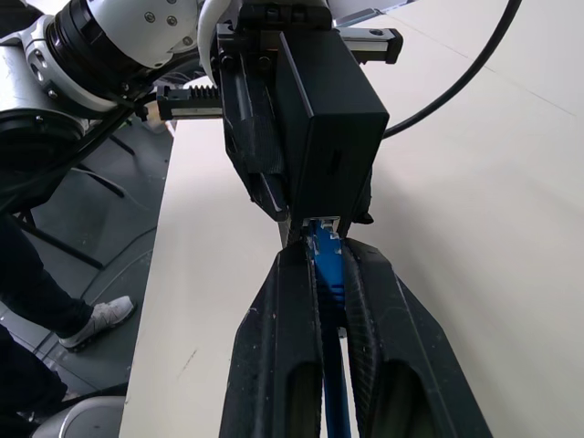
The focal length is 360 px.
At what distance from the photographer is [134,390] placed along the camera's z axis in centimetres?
23.8

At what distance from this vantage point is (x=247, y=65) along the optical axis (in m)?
0.120

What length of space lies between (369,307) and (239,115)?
71 millimetres

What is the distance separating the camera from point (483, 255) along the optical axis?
23.1cm

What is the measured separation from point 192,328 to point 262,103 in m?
0.199

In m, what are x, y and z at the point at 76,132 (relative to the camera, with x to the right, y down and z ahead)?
(-0.143, -0.058, 0.241)

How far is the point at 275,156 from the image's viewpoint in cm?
10.1

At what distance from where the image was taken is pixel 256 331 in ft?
0.215

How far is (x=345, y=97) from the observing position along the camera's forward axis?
0.084m

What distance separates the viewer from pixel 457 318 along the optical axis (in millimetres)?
206

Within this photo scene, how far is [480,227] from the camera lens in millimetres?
246

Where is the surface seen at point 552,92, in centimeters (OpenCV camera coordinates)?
(24.8, -11.8, 33.2)

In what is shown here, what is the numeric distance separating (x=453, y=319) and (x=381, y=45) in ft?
0.507

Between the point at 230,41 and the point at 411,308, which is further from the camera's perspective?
the point at 230,41

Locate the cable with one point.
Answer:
(325, 265)

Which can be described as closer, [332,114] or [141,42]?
[332,114]

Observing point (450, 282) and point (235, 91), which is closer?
point (235, 91)

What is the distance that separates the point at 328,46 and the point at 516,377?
181mm
